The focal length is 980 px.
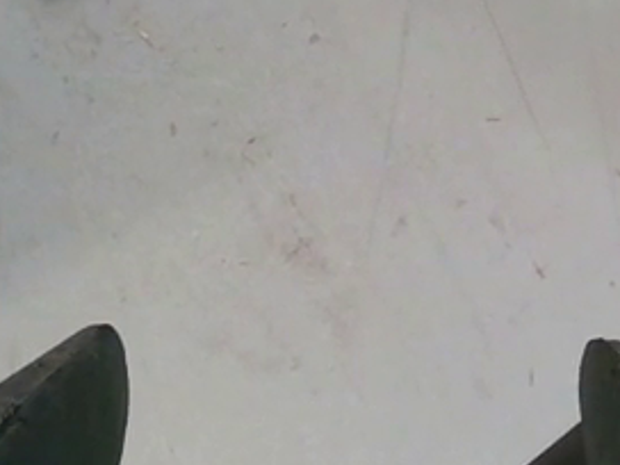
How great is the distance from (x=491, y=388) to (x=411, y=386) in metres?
0.033

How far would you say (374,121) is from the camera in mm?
337

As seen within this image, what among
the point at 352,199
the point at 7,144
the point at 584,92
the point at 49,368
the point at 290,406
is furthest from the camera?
the point at 584,92

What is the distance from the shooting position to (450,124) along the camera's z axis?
351mm

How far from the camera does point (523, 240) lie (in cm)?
35.9

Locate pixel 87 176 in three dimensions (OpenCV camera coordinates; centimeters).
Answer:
(-6.4, -1.6, 29.0)

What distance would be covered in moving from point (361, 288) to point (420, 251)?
0.090ft

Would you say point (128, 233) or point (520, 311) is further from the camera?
point (520, 311)

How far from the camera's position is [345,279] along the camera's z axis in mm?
323

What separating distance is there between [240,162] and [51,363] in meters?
0.183

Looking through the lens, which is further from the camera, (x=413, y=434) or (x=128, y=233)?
(x=413, y=434)

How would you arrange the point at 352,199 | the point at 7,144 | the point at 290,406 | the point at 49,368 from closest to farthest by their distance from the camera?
the point at 49,368 < the point at 7,144 < the point at 290,406 < the point at 352,199

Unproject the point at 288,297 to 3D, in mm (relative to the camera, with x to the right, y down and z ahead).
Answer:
(-6, 21, 313)

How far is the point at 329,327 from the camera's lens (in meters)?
0.318

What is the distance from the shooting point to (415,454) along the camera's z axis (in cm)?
32.5

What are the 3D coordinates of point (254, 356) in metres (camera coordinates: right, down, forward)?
(-0.017, 0.039, 0.305)

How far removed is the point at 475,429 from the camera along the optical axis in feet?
1.108

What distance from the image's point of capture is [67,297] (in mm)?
282

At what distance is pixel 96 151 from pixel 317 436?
11.1 centimetres

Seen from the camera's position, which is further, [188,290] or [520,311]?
[520,311]

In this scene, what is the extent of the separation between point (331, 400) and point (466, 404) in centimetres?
5.3

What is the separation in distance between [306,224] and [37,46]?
98mm

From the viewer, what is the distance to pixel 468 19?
0.361 m
